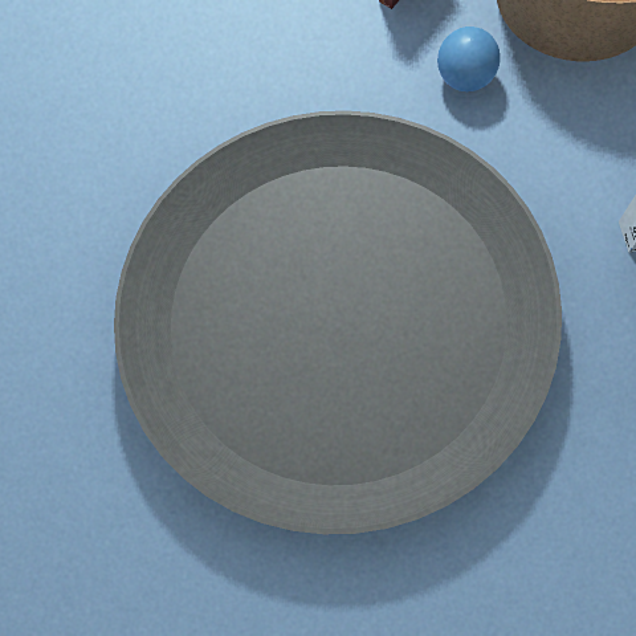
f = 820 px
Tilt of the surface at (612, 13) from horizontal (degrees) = 79
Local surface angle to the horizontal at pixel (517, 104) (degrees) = 0
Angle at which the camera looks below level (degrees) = 71
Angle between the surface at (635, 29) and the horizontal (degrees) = 77
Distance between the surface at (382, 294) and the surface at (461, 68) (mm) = 163
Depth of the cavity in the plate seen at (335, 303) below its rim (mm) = 22
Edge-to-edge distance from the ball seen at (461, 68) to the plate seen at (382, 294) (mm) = 44
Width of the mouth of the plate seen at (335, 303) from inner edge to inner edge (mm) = 268
